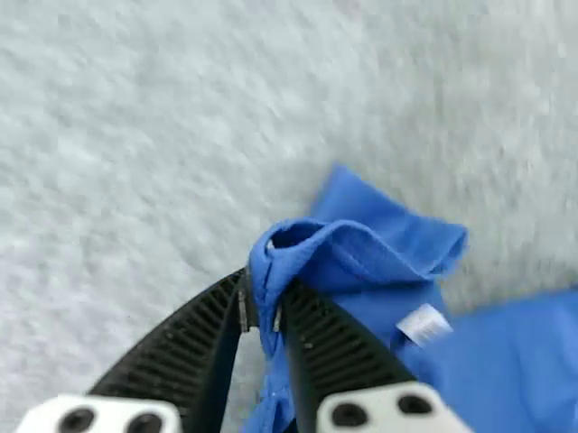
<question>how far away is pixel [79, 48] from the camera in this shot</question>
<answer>15.7 cm</answer>
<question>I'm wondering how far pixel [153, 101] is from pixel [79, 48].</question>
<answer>3.3 cm</answer>
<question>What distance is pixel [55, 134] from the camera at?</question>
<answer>15.9 cm</answer>
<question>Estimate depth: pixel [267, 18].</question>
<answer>16.0 cm</answer>
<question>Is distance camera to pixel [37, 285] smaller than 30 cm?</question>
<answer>Yes</answer>
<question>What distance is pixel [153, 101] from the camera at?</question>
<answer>16.1 cm</answer>
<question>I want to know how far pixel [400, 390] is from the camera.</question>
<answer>7.7 cm</answer>
